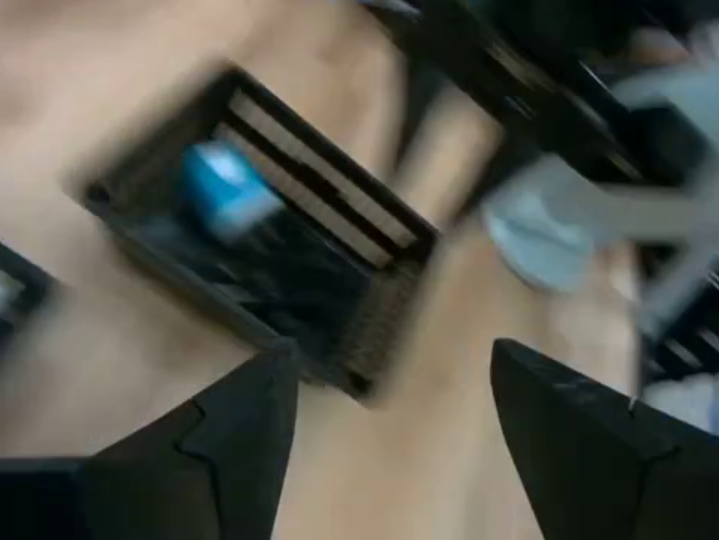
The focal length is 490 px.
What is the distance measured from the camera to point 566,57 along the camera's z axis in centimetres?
18.6

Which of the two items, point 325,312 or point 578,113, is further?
point 325,312

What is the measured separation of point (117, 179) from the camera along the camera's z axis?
7.73 inches

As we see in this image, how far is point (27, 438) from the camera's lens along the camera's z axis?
18.1cm

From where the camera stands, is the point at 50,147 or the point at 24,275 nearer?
the point at 24,275

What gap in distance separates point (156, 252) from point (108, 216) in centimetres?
2.2

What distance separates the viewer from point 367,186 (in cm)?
25.8

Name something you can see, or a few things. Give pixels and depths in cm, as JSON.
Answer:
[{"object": "small black basket", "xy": [276, 240], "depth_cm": 25.8}]

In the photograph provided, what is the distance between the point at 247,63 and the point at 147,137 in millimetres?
122

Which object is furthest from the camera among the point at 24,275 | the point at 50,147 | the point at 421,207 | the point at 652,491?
the point at 421,207

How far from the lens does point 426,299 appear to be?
306 millimetres

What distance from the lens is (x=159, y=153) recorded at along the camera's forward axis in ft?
0.716

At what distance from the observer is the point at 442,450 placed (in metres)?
0.272

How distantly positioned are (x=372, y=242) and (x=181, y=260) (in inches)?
4.07

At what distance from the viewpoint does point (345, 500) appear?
0.768 ft

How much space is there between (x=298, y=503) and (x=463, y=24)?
214mm

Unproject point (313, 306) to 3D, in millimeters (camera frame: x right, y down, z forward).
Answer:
(-24, 19, 255)

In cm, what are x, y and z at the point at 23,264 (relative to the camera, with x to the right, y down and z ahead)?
(-11.4, -0.2, 16.2)
